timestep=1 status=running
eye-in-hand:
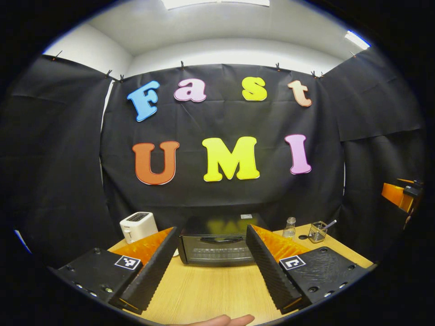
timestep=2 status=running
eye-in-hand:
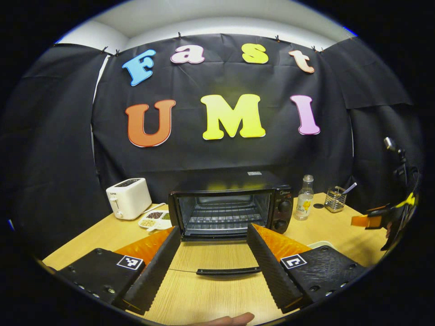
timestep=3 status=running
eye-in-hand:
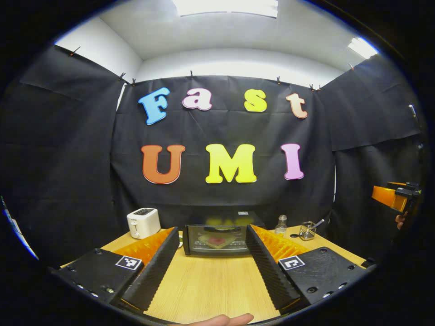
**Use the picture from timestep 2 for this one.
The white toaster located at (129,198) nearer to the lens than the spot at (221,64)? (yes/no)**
Yes.

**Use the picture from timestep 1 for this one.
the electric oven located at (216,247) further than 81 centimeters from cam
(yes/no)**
No.

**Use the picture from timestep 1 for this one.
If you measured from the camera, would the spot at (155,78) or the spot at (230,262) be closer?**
The spot at (230,262), I think.

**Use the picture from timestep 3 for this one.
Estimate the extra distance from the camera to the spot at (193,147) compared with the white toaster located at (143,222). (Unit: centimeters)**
40.4 centimeters behind.

